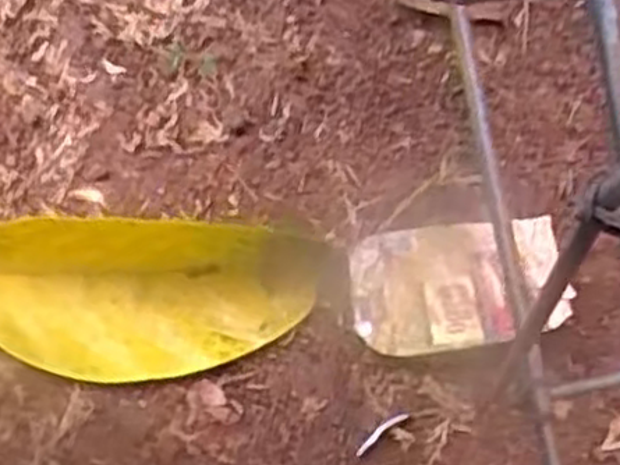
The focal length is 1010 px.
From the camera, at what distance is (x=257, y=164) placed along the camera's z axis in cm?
53.1

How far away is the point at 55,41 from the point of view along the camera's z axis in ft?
1.83

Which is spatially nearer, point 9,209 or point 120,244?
point 120,244

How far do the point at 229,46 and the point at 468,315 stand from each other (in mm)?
197

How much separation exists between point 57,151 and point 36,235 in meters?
0.08

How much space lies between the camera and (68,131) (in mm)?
538

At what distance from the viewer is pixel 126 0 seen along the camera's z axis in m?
0.56

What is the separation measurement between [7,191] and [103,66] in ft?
0.28

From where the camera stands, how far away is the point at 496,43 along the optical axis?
54.7cm

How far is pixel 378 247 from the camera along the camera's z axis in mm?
512

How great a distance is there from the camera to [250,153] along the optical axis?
533 mm

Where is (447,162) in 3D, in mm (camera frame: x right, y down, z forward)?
(74, -38, 541)

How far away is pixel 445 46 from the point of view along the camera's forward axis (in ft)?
1.81

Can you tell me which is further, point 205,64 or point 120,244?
point 205,64

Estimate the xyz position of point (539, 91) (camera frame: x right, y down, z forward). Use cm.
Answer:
(12.5, -7.7, 54.6)

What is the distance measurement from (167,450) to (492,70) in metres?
0.26

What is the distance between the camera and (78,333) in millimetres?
496

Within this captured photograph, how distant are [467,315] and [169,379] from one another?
150 mm

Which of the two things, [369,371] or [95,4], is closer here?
[369,371]

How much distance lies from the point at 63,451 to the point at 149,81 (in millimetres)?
197

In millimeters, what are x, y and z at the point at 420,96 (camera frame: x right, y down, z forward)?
(60, -74, 550)
